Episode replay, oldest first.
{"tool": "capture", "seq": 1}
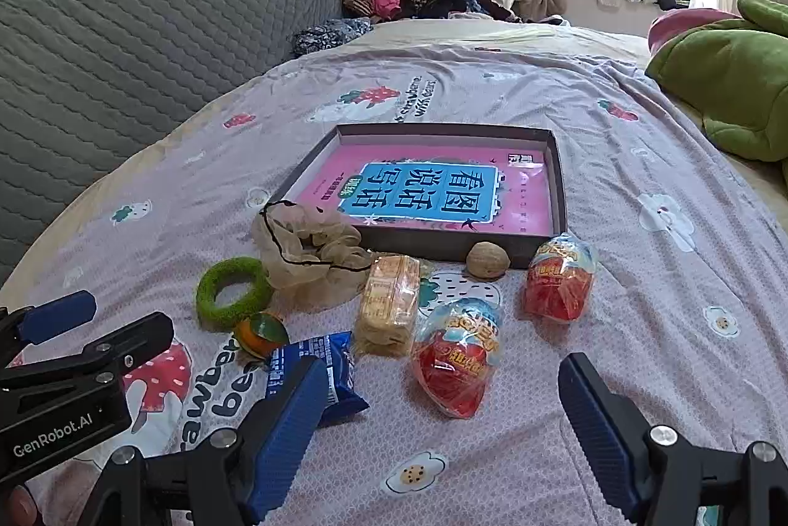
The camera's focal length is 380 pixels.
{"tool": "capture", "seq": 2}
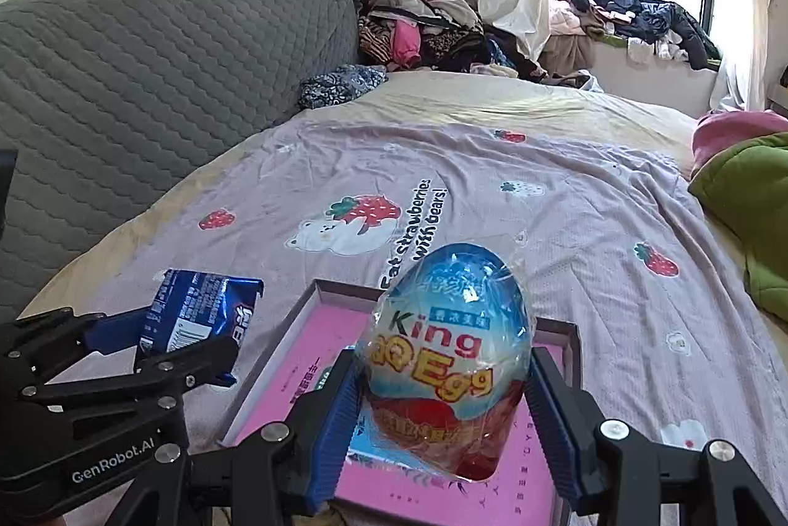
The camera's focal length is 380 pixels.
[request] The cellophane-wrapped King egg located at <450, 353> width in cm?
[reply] 4.7 centimetres
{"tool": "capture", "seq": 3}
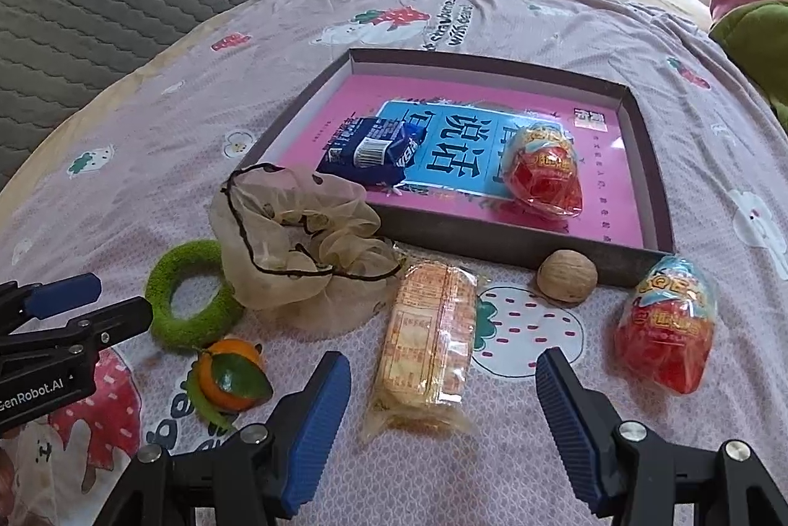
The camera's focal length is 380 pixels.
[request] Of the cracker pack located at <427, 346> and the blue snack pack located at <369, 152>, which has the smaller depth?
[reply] The cracker pack
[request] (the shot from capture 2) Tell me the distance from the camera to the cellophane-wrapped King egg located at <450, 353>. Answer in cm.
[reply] 9.4 centimetres
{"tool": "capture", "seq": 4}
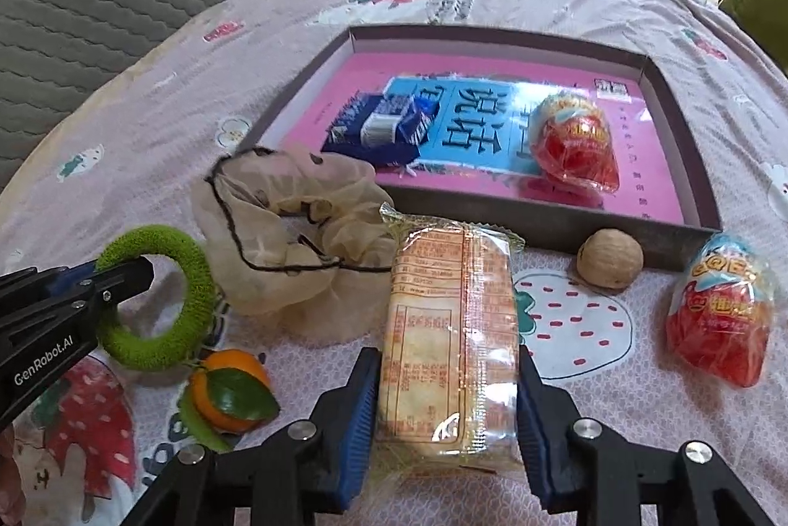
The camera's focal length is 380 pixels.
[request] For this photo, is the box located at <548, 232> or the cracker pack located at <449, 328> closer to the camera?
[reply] The cracker pack
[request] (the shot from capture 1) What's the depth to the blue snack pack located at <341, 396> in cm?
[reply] 20.5 centimetres
